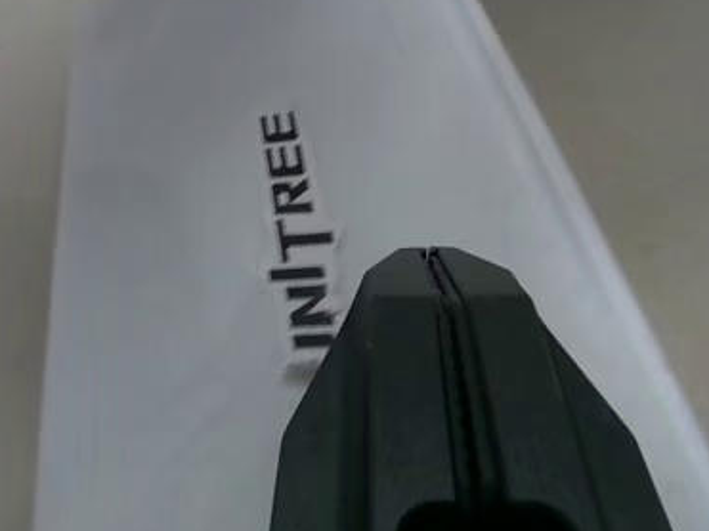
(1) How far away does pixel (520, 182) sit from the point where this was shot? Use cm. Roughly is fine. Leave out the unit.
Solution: 12
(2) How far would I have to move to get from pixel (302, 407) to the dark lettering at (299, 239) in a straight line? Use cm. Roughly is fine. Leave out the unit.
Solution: 6
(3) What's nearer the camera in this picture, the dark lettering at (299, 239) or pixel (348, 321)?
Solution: pixel (348, 321)
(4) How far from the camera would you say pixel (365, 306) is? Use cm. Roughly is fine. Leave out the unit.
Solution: 7
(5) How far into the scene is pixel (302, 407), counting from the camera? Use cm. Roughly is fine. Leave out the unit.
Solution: 7
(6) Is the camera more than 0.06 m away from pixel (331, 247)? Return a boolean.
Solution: true
